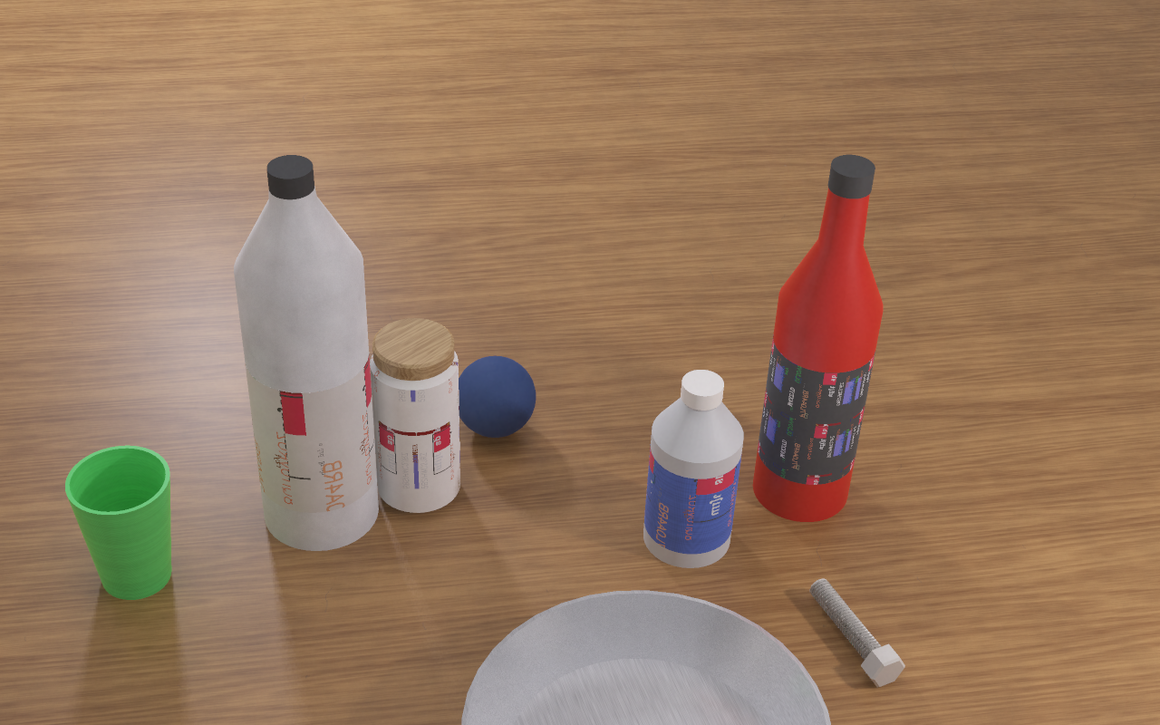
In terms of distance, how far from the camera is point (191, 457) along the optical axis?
1.278 meters

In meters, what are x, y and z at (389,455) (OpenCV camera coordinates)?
(-0.144, 0.070, 1.199)

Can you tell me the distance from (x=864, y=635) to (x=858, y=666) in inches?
0.90

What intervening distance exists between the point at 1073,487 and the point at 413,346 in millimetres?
547

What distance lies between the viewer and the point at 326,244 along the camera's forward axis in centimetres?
105.9

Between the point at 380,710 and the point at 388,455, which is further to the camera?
the point at 388,455

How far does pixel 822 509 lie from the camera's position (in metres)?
1.238

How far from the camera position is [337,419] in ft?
3.702

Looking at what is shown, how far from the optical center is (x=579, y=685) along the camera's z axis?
1103 millimetres

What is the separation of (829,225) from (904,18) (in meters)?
0.922

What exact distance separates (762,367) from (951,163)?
422 millimetres

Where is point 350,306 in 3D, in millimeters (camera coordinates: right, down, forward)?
(-156, -38, 1083)

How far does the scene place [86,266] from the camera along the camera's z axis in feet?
4.845

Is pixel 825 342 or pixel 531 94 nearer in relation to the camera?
pixel 825 342

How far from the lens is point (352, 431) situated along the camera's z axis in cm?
114.7

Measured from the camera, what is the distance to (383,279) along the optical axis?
4.846 ft

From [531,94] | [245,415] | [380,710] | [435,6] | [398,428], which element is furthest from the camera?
[435,6]
